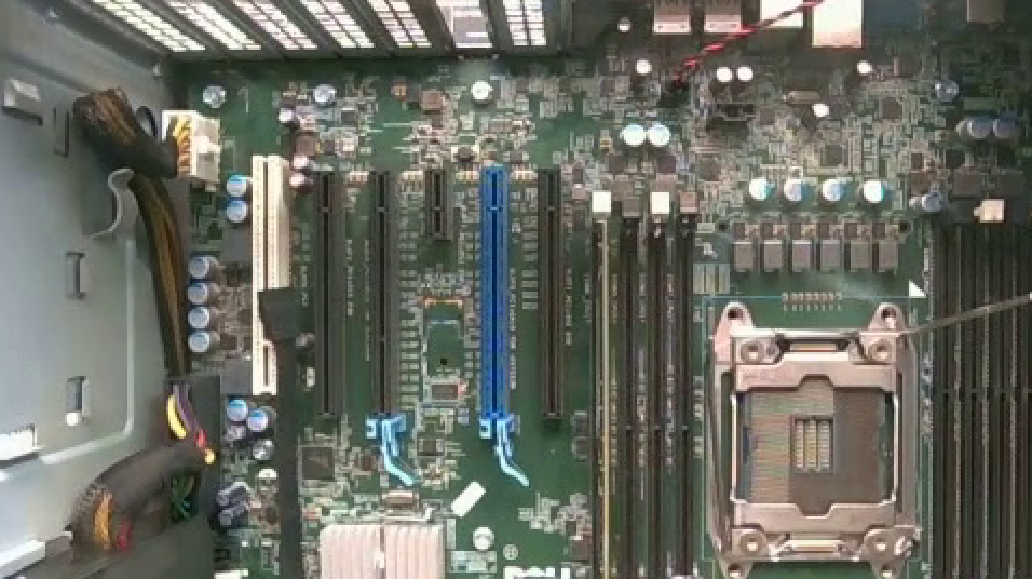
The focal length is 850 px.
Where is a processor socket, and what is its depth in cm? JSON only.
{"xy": [812, 409], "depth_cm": 30.9}
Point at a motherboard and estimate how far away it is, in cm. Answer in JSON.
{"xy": [756, 394], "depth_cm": 31.0}
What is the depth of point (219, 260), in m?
0.318
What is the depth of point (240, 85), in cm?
31.6
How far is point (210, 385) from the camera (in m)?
0.307
